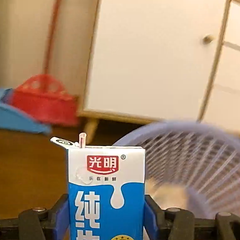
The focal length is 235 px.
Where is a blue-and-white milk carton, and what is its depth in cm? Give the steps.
Pixel: (105, 203)
Opposite edges: (68, 198), (144, 198)
Size in the image = 144 - 68 = 76 px
Real size ~ 4.3 cm
Depth = focal length * real size / size in the image = 235 * 4.3 / 76 = 13.3 cm
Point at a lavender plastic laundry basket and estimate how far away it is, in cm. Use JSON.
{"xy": [238, 169], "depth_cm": 26.1}
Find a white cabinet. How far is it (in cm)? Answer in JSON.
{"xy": [207, 53], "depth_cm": 63.5}
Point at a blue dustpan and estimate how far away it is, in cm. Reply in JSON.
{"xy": [9, 114], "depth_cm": 75.2}
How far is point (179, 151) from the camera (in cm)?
29.9
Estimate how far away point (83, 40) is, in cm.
84.7
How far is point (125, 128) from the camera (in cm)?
93.5
